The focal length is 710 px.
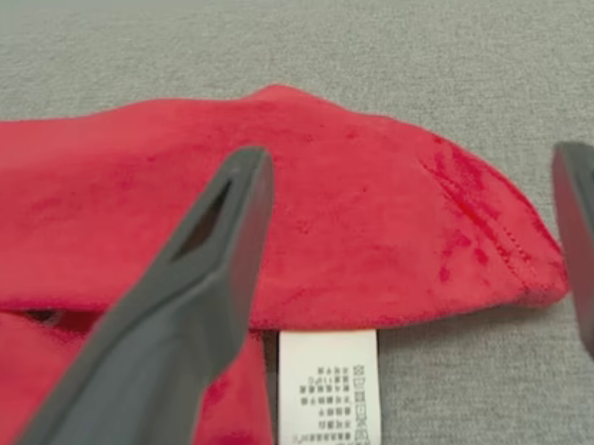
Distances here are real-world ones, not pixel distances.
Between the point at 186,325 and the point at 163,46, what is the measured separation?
1.026ft

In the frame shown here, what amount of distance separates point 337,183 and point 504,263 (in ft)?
0.175

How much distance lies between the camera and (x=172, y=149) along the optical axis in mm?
212

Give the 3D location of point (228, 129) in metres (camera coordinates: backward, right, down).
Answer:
(-0.219, -0.021, -0.029)

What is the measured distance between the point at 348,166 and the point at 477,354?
6.6 centimetres

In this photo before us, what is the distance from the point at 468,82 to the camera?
30.2 centimetres

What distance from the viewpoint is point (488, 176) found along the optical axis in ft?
0.716

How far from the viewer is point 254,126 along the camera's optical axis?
22.1cm

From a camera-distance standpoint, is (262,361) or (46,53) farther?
(46,53)

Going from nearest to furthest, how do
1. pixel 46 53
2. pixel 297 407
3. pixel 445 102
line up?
pixel 297 407, pixel 445 102, pixel 46 53

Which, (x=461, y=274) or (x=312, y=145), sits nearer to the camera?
(x=461, y=274)

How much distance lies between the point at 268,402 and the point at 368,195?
6.3cm

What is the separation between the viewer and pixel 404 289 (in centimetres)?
19.9

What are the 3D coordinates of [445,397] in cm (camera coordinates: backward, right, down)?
(-19.8, 4.1, 4.7)

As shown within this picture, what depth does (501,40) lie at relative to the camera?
0.326 metres

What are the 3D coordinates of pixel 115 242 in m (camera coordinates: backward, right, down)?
(-0.197, -0.047, 0.005)

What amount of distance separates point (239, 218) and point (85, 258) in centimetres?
10.8

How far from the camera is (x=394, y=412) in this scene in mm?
198

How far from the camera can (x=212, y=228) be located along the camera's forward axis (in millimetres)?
98

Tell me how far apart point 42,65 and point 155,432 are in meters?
0.336

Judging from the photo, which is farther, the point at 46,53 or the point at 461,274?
the point at 46,53

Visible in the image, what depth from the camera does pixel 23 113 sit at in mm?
334

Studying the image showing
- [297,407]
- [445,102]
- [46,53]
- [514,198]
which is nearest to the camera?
[297,407]
